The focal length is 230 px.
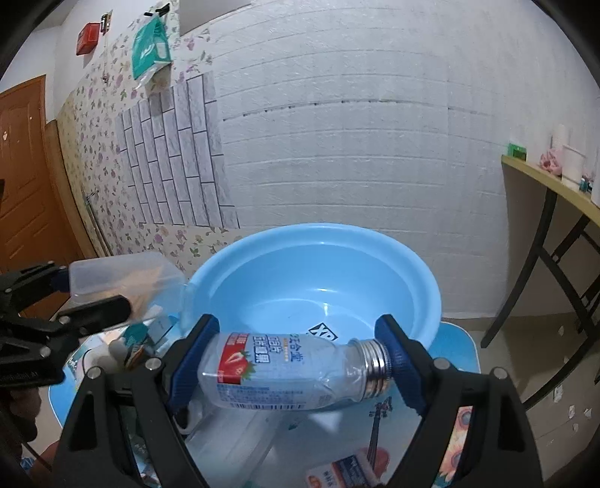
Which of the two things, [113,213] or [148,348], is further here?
[113,213]

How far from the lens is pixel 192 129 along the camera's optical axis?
66.0 centimetres

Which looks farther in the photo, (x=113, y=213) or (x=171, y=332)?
(x=113, y=213)

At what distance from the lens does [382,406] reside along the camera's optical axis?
0.585 feet

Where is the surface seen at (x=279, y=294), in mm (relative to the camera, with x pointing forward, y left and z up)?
(325, 26, -58)

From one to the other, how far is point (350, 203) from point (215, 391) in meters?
0.653

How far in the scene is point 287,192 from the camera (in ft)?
2.312

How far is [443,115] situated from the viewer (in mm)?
440

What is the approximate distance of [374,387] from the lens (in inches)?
3.20

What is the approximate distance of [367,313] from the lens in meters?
0.279

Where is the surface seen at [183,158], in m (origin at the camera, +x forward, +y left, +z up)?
(0.732, 0.426, 0.356)

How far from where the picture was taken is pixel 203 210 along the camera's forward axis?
33.06 inches

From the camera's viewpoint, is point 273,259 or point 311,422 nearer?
point 311,422

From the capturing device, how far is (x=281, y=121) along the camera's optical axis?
23.01 inches

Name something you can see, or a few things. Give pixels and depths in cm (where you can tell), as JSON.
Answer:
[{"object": "blue printed table", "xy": [458, 357], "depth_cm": 20.3}, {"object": "blue basin", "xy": [319, 274], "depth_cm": 32.3}, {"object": "small red-and-white box", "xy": [345, 469]}, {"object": "clear strawberry-label bottle", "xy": [285, 372]}]

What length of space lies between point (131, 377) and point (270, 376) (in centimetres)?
5.3

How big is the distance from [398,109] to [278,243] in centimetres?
49.3

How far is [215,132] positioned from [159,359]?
2.499 ft
